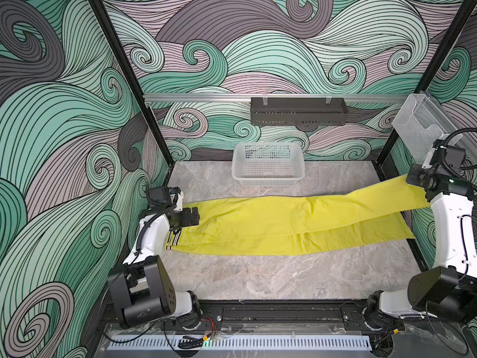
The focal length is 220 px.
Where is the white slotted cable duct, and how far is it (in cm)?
(137, 342), 71.1 cm
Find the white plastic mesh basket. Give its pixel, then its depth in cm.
(256, 165), 121.4 cm
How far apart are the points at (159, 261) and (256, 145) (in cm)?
84.9
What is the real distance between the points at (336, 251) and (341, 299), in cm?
17.4
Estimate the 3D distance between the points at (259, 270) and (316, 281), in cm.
21.8
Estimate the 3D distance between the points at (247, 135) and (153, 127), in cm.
45.3
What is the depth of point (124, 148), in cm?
87.8
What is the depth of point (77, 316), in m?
0.661
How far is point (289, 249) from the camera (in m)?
0.904
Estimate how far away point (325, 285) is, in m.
0.825
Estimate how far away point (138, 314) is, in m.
0.418
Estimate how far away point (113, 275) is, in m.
0.416
